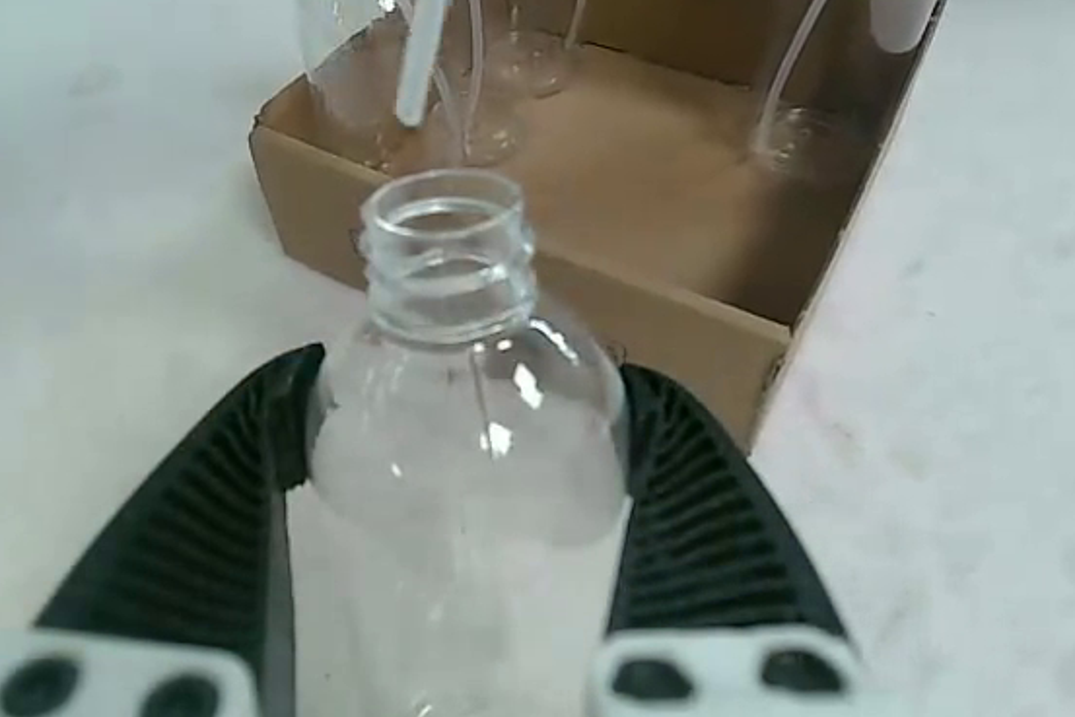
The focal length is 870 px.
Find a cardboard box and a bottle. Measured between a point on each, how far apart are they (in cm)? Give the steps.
Cardboard box: pixel (685, 251), depth ≈ 30.4 cm
Bottle: pixel (422, 403), depth ≈ 12.3 cm
Gap across the image ≈ 8.5 cm
Depth gap = 30.4 − 12.3 = 18.1 cm
Straight-line distance = √(gap across the image² + depth gap²) = √(8.5² + 18.1²) = 20.0 cm
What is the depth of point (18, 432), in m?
0.255
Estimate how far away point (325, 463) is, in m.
0.124
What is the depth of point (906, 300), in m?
0.280
